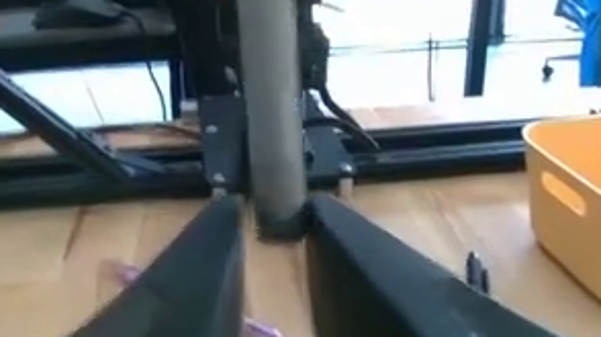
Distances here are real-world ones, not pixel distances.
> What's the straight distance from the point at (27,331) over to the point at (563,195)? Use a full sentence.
The distance separating the point at (27,331) and the point at (563,195) is roughly 347 mm.
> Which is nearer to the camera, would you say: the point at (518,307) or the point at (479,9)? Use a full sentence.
Of the point at (518,307) and the point at (479,9), the shallower in depth is the point at (518,307).
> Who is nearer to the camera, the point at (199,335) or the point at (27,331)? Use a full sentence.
Looking at the point at (199,335) and the point at (27,331), the camera sits closer to the point at (199,335).
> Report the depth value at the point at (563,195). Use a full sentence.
From the viewpoint of this photo, the point at (563,195) is 446 mm away.
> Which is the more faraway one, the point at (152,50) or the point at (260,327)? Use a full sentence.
As for the point at (152,50) and the point at (260,327), the farther away is the point at (152,50).
